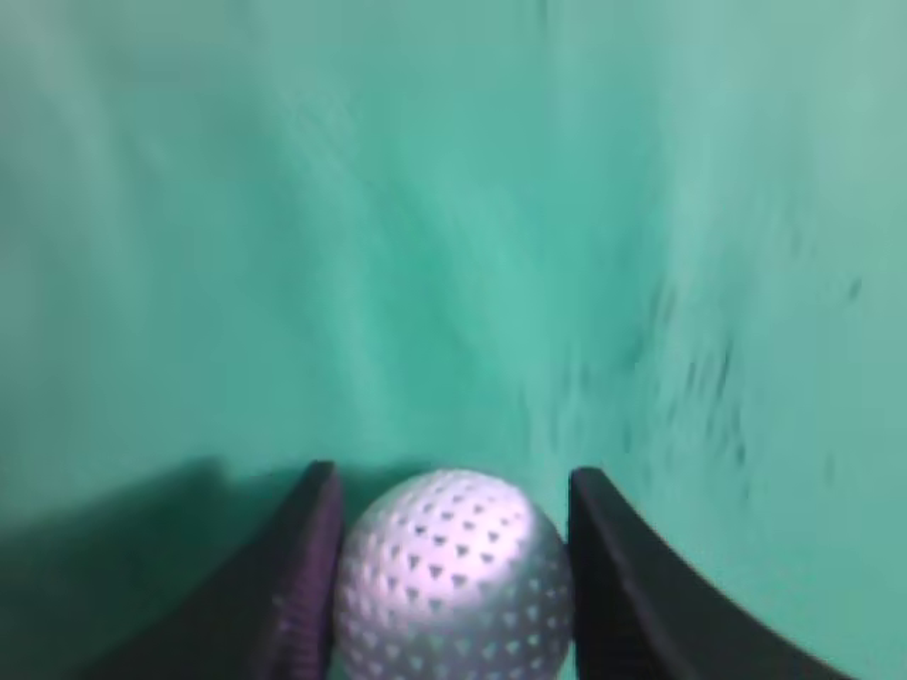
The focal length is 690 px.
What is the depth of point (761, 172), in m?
0.159
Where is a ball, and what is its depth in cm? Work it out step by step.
Position in the image: (455, 581)
Edges: (337, 575), (570, 575)
Span in pixels = 570 - 337 = 233 px
Physical span ~ 3.5 cm
Distance from the camera = focal length * physical span / span in pixels = 690 * 3.5 / 233 = 10.4 cm
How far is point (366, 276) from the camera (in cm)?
16.2
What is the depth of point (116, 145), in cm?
15.3
